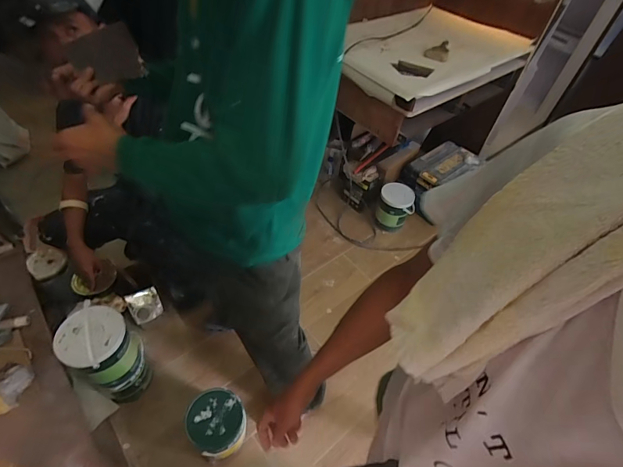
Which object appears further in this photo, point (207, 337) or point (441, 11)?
point (441, 11)

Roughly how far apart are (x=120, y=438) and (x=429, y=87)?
5.497 feet

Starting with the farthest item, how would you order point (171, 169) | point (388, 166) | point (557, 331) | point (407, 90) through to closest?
point (388, 166) → point (407, 90) → point (171, 169) → point (557, 331)

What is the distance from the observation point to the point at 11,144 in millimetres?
2105

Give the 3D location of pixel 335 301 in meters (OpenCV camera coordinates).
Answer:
(0.108, 0.310, 1.601)

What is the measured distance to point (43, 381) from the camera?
92.5 centimetres

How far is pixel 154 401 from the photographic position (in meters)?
1.25

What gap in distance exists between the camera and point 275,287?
0.78 metres

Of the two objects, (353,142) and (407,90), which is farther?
(353,142)

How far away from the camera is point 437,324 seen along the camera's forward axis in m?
0.27

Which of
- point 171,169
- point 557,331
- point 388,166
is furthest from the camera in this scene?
point 388,166

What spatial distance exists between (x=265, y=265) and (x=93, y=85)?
0.48 meters

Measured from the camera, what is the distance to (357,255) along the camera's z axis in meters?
1.80

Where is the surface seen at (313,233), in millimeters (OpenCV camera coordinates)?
(11, 2, 1842)

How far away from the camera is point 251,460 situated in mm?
1195

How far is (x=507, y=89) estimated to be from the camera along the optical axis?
2.15 m

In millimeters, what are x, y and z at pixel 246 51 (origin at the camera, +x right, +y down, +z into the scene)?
(-119, -332, 638)

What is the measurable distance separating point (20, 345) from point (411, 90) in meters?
1.49

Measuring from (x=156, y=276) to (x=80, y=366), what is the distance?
1.650 ft

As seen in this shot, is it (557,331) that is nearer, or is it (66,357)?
(557,331)

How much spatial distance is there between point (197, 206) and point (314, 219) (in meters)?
1.32

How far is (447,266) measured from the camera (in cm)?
28.3

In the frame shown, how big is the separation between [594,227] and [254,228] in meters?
0.49
